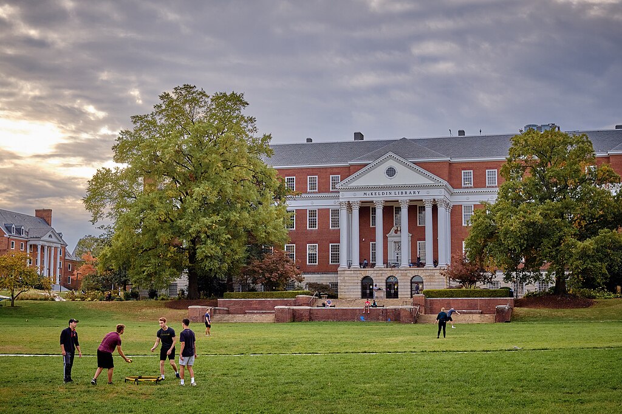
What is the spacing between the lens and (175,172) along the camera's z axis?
60.0 meters

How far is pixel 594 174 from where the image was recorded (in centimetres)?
5597

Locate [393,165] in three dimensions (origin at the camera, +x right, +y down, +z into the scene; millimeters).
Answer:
(8050, -4099, 74500)

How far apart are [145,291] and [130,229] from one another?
19.9 meters

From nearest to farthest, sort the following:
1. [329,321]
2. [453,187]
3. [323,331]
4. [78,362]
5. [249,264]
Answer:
1. [78,362]
2. [323,331]
3. [329,321]
4. [249,264]
5. [453,187]

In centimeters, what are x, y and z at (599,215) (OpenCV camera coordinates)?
(2060, 61, 5444)

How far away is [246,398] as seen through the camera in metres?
20.8

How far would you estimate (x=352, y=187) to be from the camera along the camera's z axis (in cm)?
7506

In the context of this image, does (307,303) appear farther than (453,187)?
No

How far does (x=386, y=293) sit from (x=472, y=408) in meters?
54.0

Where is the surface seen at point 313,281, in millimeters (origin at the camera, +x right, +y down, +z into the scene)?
(287, 7771, 79875)

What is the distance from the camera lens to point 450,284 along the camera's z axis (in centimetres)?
7269

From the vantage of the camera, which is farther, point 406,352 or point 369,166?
point 369,166

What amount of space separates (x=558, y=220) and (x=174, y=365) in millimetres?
37075

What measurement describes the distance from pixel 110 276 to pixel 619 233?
4879 cm

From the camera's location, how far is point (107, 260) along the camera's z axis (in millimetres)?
60281

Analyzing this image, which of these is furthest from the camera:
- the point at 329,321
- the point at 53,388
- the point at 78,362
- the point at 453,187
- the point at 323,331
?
the point at 453,187

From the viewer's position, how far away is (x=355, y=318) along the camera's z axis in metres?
50.2

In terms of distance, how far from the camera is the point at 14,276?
56469 mm

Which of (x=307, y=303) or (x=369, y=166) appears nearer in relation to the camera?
(x=307, y=303)

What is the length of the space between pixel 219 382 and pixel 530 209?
36069 mm

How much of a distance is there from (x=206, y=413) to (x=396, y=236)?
2346 inches

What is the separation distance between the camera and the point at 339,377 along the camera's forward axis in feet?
76.5
